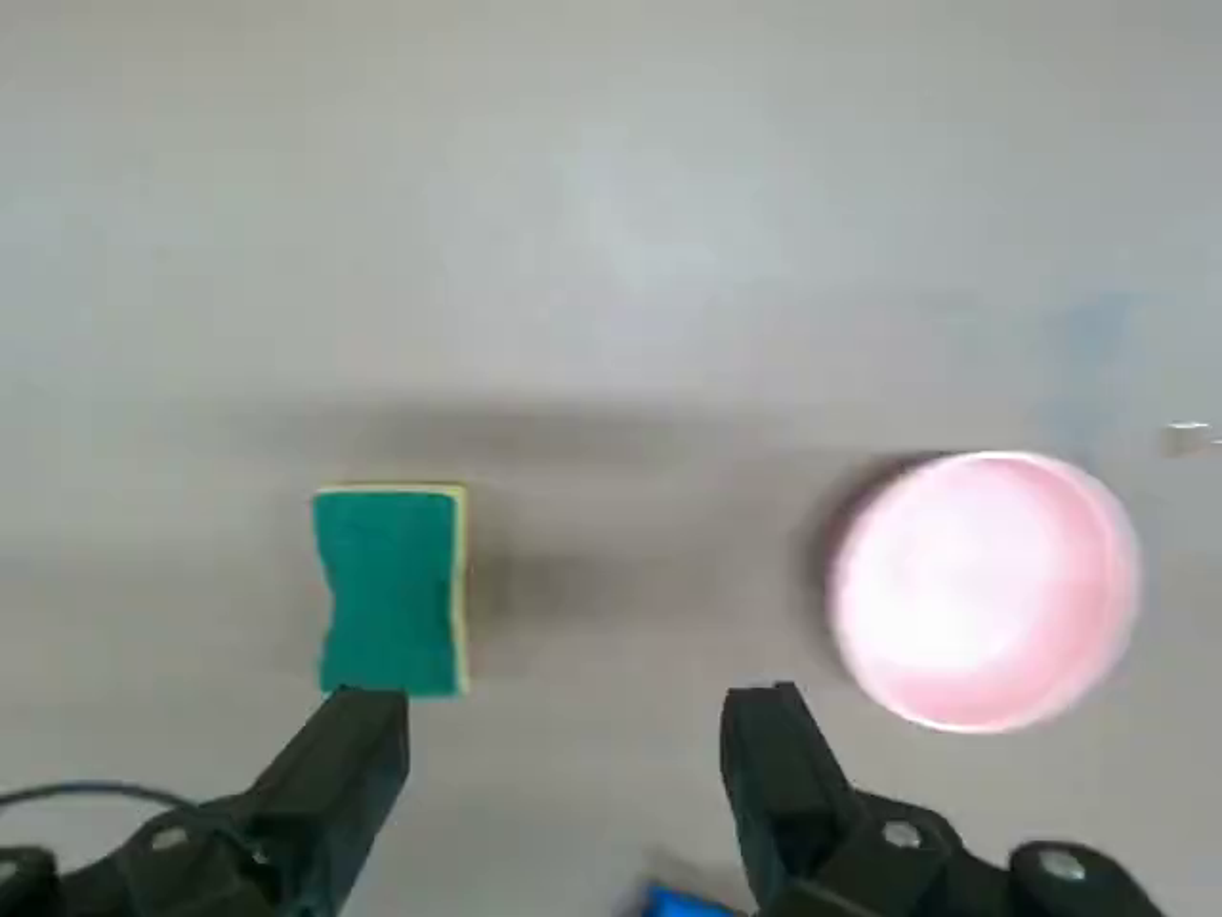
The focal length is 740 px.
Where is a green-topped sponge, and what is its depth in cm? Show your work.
Location: (394, 587)
Endpoints: (330, 592), (466, 589)
Span in pixels = √((466 − 330)² + (592 − 589)²) = 136 px
Actual span ≈ 6.4 cm
Distance = focal length × actual span ÷ span in pixels = 740 × 6.4 ÷ 136 = 34.8 cm
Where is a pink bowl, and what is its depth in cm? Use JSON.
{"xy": [982, 587], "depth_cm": 37.5}
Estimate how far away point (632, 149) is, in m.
0.346
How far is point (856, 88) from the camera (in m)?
0.345
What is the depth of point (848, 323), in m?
0.366
